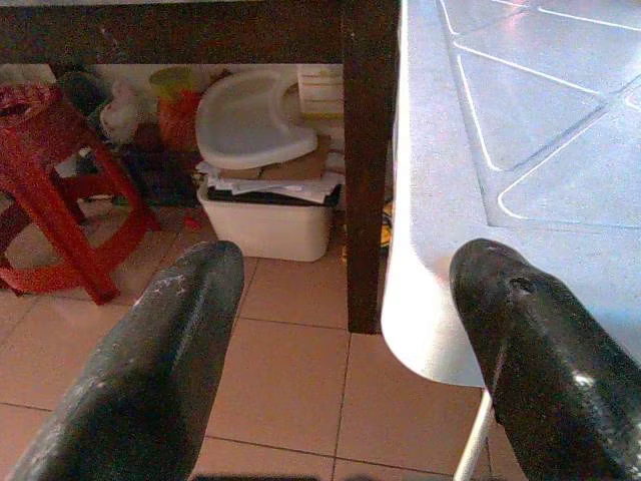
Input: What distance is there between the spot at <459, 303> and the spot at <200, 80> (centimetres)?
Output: In the real scene, the spot at <459, 303> and the spot at <200, 80> are separated by 108.4 cm, point to point.
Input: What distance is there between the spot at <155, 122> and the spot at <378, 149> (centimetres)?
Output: In the real scene, the spot at <155, 122> and the spot at <378, 149> are separated by 77.9 cm, point to point.
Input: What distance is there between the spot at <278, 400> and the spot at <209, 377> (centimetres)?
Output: In the real scene, the spot at <278, 400> and the spot at <209, 377> are separated by 78.4 cm, point to point.
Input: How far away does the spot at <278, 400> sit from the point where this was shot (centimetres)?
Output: Measured from the camera, the spot at <278, 400> is 80.2 cm away.
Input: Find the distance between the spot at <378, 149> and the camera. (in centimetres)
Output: The spot at <378, 149> appears at a camera distance of 55.4 cm.
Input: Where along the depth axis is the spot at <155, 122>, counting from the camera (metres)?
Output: From where the picture was taken, the spot at <155, 122> is about 1.095 m away.
